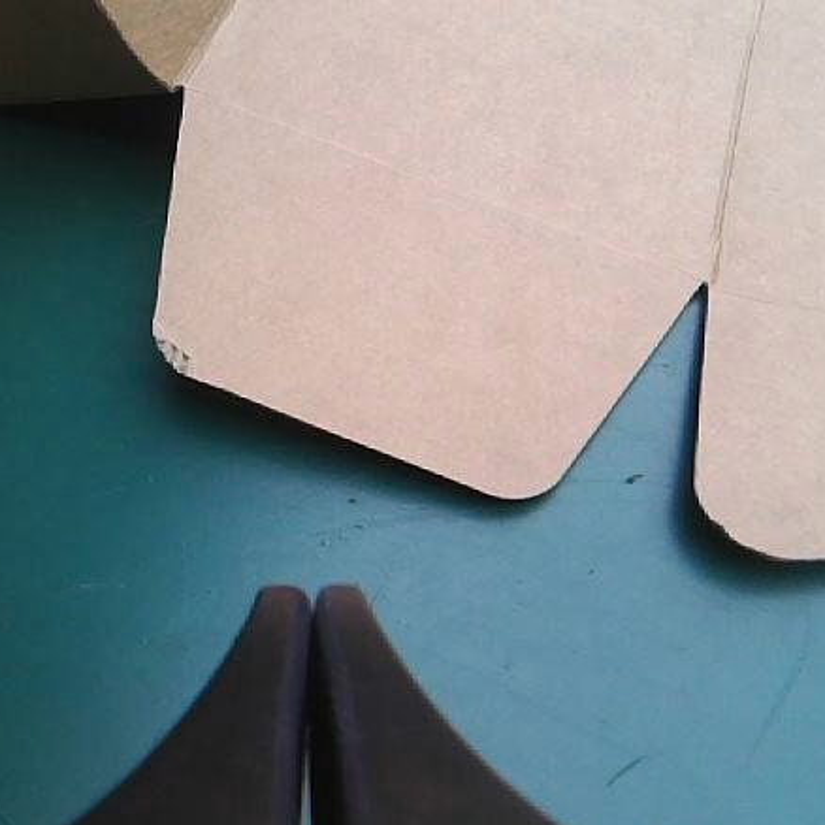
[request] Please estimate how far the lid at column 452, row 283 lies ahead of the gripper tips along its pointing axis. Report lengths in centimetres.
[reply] Approximately 18.9 cm.
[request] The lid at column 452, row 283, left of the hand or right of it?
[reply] Right.
